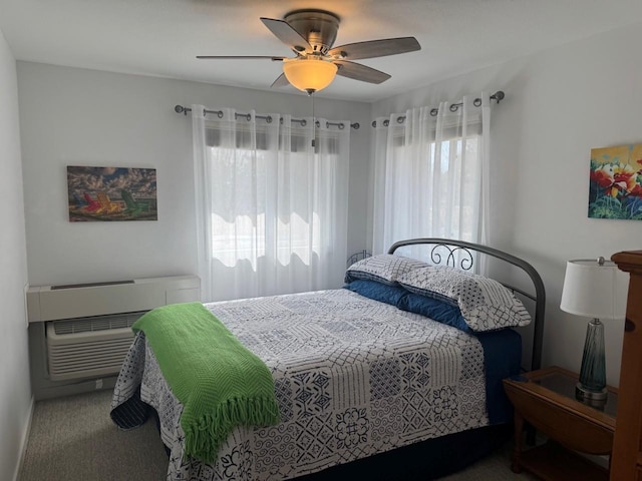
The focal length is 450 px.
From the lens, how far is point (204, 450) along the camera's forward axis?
1791mm

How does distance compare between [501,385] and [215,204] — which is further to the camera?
[215,204]

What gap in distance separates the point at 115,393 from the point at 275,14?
8.10ft

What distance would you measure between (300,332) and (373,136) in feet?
8.59

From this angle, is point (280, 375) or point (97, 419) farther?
point (97, 419)

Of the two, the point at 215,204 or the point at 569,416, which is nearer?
the point at 569,416

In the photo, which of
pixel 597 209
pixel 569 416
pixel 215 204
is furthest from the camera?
pixel 215 204

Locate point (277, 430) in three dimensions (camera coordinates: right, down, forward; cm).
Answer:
(-19, 84, 198)

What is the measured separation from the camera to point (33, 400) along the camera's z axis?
332 cm

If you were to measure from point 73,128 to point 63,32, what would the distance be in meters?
0.94

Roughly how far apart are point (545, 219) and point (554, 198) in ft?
0.49

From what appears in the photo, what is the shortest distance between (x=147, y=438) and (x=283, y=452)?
1.31 metres

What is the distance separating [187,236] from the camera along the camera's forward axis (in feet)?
12.7

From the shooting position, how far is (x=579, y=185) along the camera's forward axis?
2729 mm

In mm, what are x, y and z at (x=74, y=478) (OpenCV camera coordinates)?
(-1348, 1305, 2457)

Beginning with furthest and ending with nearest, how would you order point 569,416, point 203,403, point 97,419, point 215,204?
point 215,204, point 97,419, point 569,416, point 203,403

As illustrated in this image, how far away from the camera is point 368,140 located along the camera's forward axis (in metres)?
4.65

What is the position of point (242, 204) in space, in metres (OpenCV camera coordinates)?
(-0.70, -0.32, 3.97)

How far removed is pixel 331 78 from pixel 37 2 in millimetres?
1509

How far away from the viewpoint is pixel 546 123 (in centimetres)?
292

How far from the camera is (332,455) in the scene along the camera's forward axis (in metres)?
2.11

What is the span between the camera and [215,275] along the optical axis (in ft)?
13.0

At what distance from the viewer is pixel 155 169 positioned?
372 centimetres
